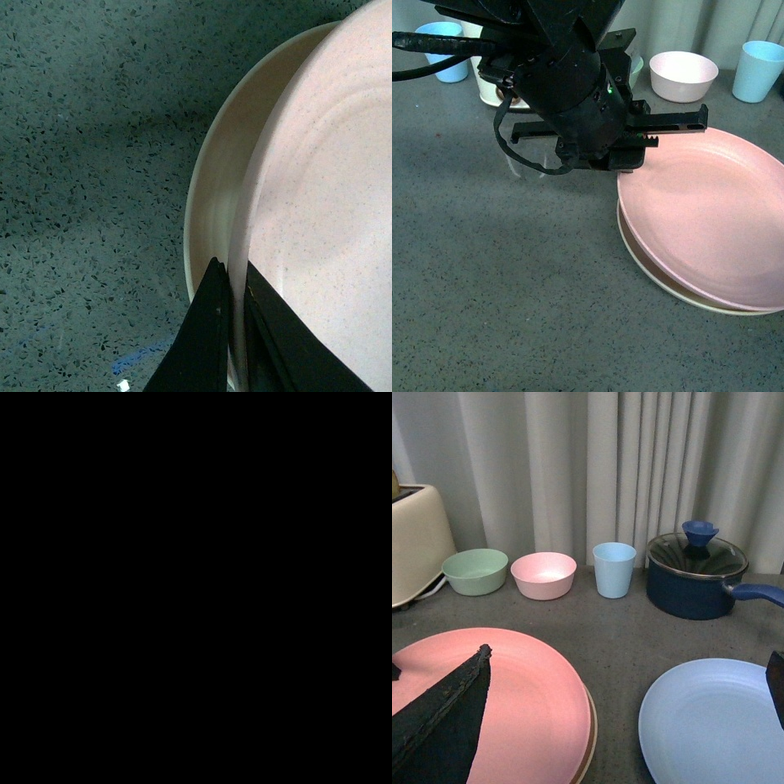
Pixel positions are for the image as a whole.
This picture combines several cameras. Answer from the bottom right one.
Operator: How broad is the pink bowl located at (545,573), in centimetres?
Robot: ~10.8 cm
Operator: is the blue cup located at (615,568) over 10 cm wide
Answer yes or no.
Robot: no
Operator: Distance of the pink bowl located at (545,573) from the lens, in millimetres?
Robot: ~646 mm
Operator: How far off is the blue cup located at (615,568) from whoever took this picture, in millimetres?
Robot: ~559 mm
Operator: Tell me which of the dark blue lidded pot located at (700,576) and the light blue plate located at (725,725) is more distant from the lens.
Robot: the dark blue lidded pot
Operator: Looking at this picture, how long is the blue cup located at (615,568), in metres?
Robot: ~0.105 m
